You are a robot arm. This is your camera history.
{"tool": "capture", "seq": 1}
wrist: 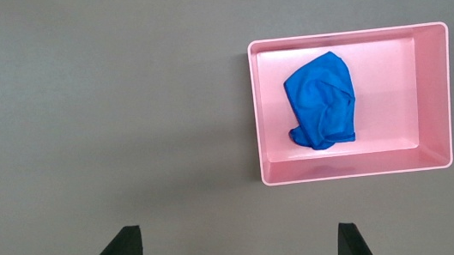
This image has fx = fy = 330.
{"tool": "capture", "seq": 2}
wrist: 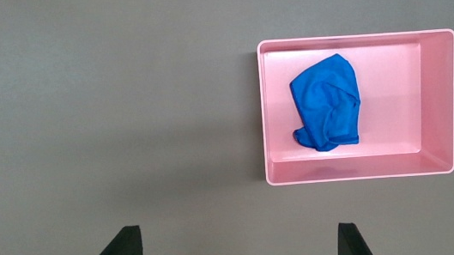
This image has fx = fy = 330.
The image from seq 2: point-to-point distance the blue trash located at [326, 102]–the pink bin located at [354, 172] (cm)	13.5
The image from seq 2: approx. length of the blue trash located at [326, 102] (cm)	16.8
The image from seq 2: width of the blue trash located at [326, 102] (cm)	11.6
